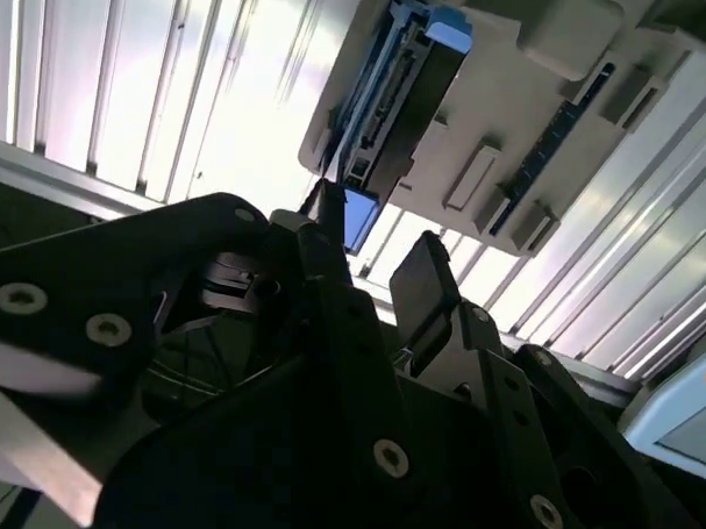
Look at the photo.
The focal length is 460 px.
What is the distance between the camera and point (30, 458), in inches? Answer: 2.5 in.
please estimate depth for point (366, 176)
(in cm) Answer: 19.6 cm.
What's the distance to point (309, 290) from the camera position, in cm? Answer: 9.6 cm.
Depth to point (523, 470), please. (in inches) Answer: 3.0 in.
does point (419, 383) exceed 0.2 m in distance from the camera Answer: Nope.
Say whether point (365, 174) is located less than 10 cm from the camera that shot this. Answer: Nope.
